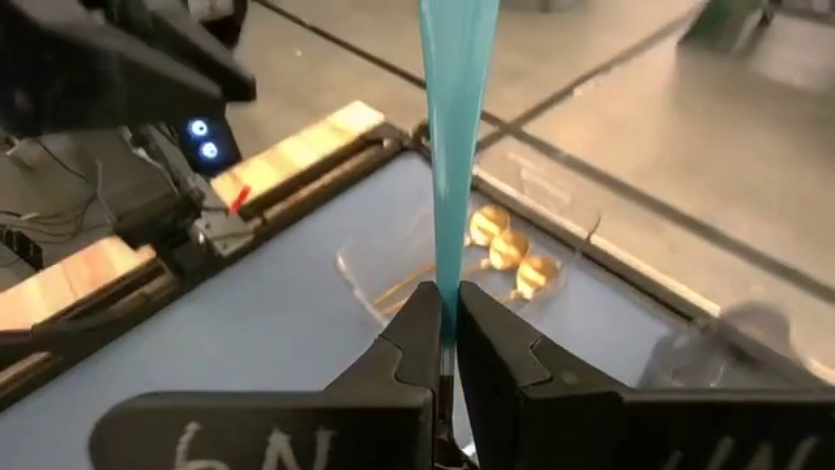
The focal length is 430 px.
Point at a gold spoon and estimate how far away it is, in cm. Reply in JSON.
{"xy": [540, 268], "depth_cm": 50.5}
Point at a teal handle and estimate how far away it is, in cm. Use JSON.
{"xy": [457, 20], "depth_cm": 8.2}
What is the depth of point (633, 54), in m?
2.535
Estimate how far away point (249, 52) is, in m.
2.951
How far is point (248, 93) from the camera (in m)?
0.165
